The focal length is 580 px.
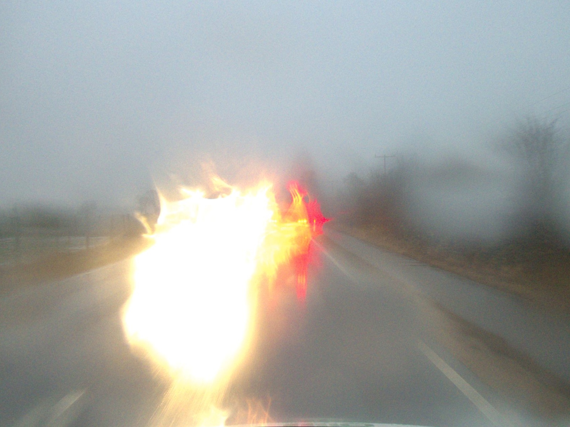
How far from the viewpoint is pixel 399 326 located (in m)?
7.95

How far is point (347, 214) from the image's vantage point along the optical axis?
183 feet

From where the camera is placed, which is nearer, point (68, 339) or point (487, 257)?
point (68, 339)

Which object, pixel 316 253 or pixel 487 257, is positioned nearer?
pixel 487 257

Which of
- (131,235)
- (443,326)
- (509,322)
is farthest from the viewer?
(131,235)

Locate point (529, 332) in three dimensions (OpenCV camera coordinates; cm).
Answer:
(352, 163, 820)

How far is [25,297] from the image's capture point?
37.6ft

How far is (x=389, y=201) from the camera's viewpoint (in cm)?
3520

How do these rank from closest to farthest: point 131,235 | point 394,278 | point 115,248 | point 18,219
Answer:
point 394,278 → point 18,219 → point 115,248 → point 131,235

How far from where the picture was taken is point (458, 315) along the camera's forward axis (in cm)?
933

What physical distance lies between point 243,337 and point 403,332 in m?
2.17

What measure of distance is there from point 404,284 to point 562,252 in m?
4.10

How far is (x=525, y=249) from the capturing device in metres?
16.1

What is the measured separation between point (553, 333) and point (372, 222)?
1389 inches

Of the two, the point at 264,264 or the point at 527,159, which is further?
the point at 527,159

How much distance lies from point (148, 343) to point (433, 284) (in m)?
8.27

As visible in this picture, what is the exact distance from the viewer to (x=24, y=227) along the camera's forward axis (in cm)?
2081

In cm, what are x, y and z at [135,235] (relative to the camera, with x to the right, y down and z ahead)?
(-932, 133, 3609)

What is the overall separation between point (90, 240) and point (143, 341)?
22953 millimetres

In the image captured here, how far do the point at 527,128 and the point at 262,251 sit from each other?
513 inches

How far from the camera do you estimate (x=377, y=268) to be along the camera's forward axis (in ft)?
55.7

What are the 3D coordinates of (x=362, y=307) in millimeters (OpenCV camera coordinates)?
(1244, 1434, 9162)

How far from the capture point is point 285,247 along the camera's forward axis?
69.2ft
